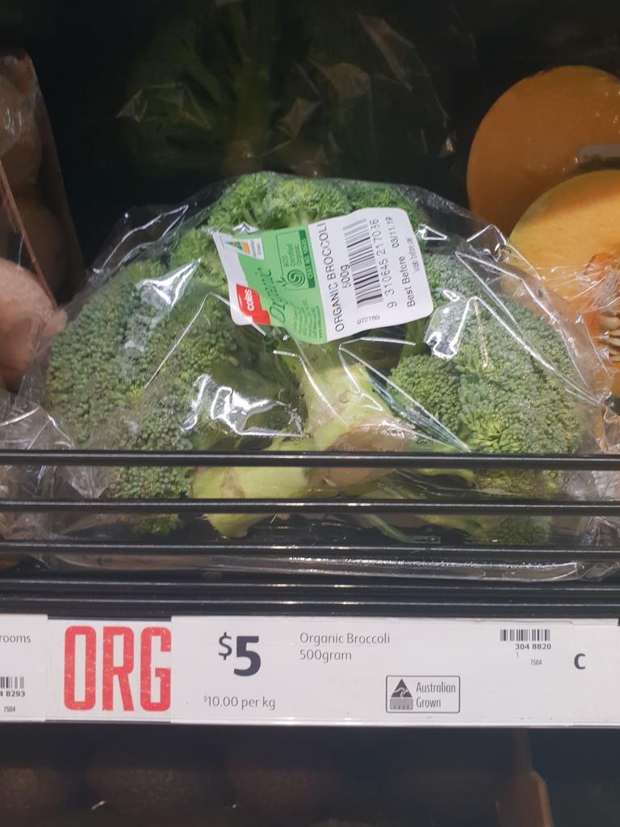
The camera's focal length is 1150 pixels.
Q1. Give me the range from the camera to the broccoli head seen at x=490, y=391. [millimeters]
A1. 493 millimeters.

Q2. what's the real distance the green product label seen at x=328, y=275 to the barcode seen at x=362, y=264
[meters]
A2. 0.017 meters.

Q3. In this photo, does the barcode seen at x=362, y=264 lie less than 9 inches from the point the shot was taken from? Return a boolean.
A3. False

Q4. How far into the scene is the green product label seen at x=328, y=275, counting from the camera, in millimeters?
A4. 514 millimeters.

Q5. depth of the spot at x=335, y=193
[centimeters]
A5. 54.0 centimeters.

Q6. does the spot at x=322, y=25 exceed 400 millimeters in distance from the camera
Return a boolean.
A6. True

